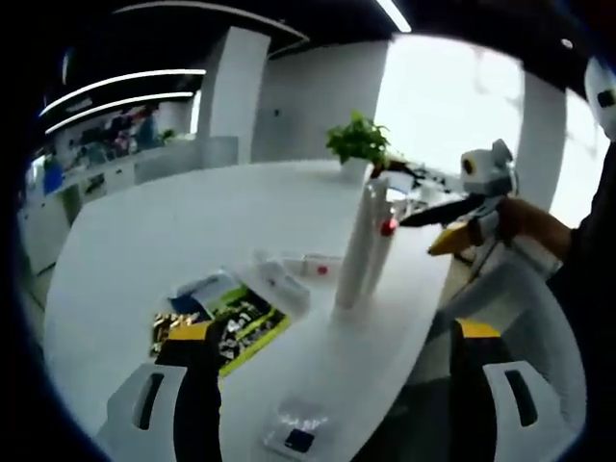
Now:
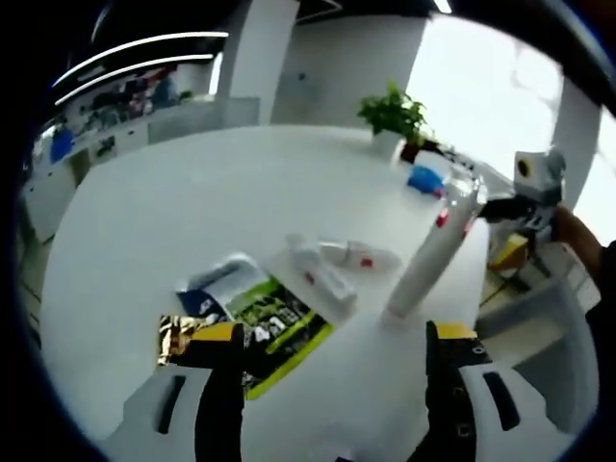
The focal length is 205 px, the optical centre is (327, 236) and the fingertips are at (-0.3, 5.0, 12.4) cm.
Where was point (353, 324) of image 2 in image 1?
[309, 317]
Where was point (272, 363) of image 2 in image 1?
[241, 346]
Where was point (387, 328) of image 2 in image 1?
[337, 318]
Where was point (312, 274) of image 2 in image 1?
[273, 279]
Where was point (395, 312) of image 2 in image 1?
[342, 304]
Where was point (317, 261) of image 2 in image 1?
[279, 270]
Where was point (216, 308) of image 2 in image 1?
[199, 308]
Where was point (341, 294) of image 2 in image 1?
[296, 292]
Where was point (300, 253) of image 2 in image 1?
[265, 264]
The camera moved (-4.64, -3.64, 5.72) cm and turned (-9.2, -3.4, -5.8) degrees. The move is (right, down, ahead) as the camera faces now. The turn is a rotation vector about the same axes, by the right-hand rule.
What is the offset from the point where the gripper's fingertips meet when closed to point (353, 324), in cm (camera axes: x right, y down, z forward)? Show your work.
Same point in image 1: (309, 317)
Lens distortion: small
Corrected for the turn = (309, 317) rotated by (9.2, 3.4, 5.8) degrees = (316, 279)
Shift in y = 279 - 324 = -45 px
Pixels from centre = 279 - 236 = 43 px
Depth = (focal length × move down - pixels from centre × move ahead) / shift = (205 × (-3.64) - 43 × 5.72) / (-45) = (-746.2 - 245.96) / (-45) = -992.16 / (-45) = 22.0 cm
Right of the camera ≈ 3.0 cm
Down from the camera ≈ 10.1 cm
Offset = (right, down, depth) - fingertips = (3.0, 10.1, 22.0) - (-0.3, 5.0, 12.4) = (3.3, 5.1, 9.6) cm
Would the fingertips close on that exact spot? no
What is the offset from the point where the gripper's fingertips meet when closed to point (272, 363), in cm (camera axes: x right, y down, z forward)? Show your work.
Same point in image 1: (241, 346)
Lens distortion: significant, but it mostly cancels in the depth
Corrected for the turn = (241, 346) rotated by (9.2, 3.4, 5.8) degrees = (252, 297)
Shift in y = 297 - 363 = -66 px
Pixels from centre = 297 - 236 = 61 px
Depth = (focal length × move down - pixels from centre × move ahead) / shift = (205 × (-3.64) - 61 × 5.72) / (-66) = (-746.2 - 348.92) / (-66) = -1095.12 / (-66) = 16.6 cm
Right of the camera ≈ -5.3 cm
Down from the camera ≈ 12.2 cm
Offset = (right, down, depth) - fingertips = (-5.3, 12.2, 16.6) - (-0.3, 5.0, 12.4) = (-5.0, 7.2, 4.2) cm
Would the fingertips close on that exact spot? no
